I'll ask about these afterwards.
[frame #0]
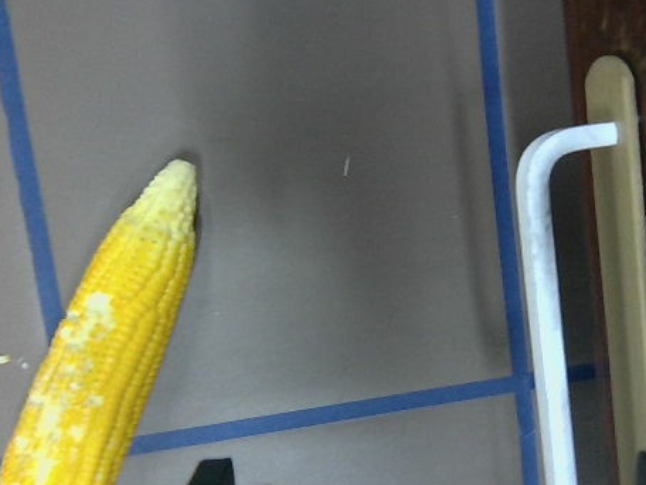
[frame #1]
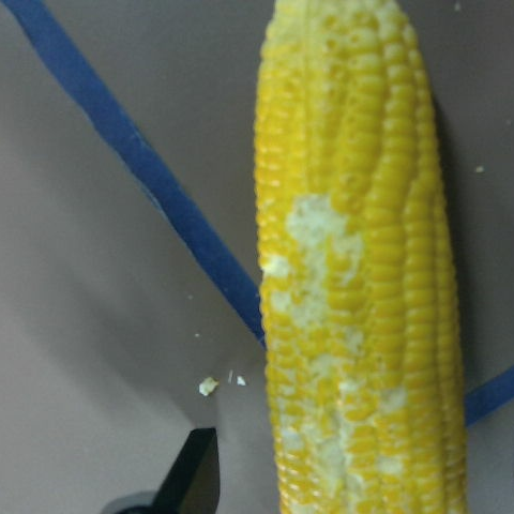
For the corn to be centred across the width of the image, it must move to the left.
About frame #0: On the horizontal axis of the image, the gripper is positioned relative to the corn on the right.
